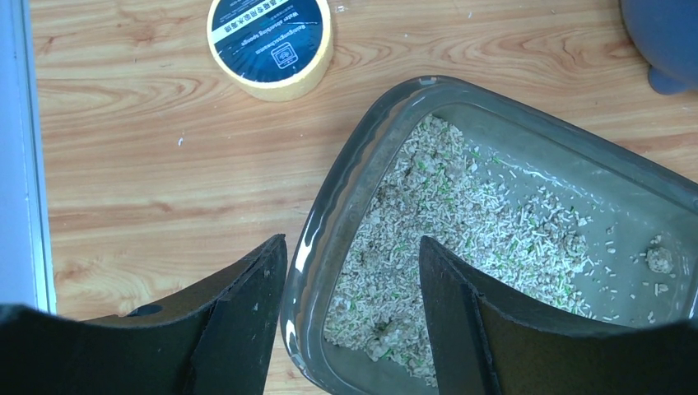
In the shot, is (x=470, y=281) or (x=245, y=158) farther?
(x=245, y=158)

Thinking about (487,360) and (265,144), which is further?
(265,144)

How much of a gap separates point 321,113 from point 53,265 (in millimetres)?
288

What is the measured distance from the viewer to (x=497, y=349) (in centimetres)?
7.1

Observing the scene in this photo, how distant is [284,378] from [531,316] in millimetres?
308

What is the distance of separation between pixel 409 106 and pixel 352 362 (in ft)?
0.694

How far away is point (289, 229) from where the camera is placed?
33.1 centimetres

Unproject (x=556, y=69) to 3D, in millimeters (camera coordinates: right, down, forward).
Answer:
(191, -125, 334)

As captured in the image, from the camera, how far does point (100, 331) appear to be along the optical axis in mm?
41

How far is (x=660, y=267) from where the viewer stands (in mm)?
316

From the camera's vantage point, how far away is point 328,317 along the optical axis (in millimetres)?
301

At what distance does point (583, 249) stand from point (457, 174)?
0.128 meters

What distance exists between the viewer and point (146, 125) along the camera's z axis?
0.334 meters

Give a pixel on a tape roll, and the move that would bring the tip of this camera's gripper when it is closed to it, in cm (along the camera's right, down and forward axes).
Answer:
(270, 37), offset (-7.0, -15.5, 14.7)

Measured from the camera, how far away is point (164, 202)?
1.086ft

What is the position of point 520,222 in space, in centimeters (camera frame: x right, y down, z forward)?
(15.1, 2.0, 32.4)

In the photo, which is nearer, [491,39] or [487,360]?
[487,360]

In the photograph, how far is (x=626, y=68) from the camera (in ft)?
1.095
